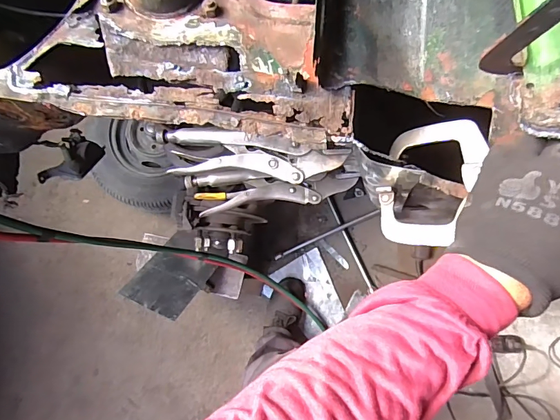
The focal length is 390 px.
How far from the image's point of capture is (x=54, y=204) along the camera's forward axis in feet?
4.918

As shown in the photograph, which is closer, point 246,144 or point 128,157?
point 246,144

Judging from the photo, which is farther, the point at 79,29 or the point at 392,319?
the point at 79,29

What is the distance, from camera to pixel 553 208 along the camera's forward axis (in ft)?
0.930

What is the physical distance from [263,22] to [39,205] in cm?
148.5

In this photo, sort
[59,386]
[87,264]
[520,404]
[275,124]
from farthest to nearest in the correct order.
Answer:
[87,264] → [59,386] → [520,404] → [275,124]

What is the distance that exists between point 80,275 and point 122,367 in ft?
1.310

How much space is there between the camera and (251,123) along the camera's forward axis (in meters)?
0.360

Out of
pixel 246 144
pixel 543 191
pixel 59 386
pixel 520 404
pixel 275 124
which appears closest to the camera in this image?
pixel 543 191

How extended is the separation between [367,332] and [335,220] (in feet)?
3.458

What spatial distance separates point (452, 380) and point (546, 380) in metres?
1.243

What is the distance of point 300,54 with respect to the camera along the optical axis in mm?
374

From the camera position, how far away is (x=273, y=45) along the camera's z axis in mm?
374

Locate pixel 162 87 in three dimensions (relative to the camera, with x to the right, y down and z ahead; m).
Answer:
(-0.108, -0.112, 0.354)

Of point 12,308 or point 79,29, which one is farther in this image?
point 12,308

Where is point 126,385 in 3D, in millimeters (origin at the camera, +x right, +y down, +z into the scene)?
(-543, 616, 1360)

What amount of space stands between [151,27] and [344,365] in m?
0.343

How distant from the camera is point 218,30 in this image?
1.212 ft

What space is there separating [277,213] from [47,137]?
0.710m

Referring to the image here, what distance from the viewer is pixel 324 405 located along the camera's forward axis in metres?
0.259

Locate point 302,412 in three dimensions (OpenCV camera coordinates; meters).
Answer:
(0.015, 0.136, 0.261)

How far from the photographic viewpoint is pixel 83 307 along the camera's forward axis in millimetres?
1408

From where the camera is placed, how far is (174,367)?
1355 millimetres
